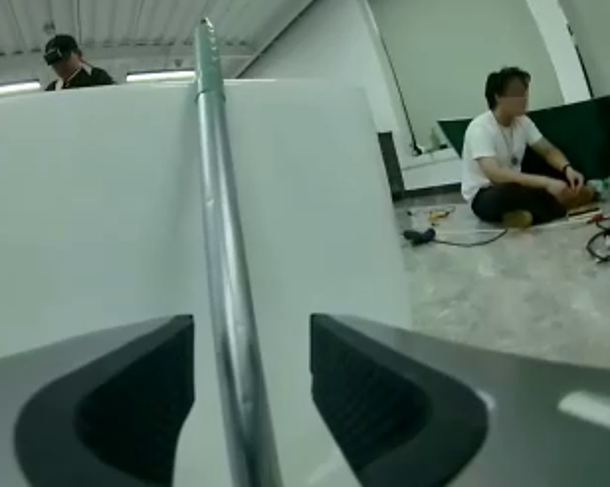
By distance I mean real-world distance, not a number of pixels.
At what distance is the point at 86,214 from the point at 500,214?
5.677 ft

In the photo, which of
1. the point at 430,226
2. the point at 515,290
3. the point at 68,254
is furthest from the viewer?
the point at 430,226

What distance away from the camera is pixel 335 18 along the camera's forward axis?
115.00 inches

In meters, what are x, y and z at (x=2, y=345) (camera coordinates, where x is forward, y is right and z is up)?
(0.166, -0.228, -0.095)

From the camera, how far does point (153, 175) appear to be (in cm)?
21.6

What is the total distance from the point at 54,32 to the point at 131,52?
3.513 feet

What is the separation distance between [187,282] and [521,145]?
1.876m

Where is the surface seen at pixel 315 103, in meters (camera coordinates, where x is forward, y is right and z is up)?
(0.290, 0.014, 0.145)

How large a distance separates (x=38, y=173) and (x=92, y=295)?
0.346 feet

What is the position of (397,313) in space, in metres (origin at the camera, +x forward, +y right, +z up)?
(0.359, 0.109, -0.085)

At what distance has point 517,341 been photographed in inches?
26.22

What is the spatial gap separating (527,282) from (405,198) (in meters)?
2.389

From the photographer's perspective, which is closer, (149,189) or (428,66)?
(149,189)

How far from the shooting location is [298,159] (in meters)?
0.283

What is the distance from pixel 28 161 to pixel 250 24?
4415 mm

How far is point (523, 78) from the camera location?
48.82 inches

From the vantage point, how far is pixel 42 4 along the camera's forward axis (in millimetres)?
1670

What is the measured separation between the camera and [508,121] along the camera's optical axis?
54.82 inches

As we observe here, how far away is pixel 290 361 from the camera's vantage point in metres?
0.290

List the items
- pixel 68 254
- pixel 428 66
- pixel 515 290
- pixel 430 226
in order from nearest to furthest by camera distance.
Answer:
1. pixel 68 254
2. pixel 515 290
3. pixel 430 226
4. pixel 428 66

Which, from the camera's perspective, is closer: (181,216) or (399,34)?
(181,216)

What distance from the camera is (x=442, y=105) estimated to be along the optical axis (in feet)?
8.695

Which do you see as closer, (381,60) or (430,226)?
(430,226)
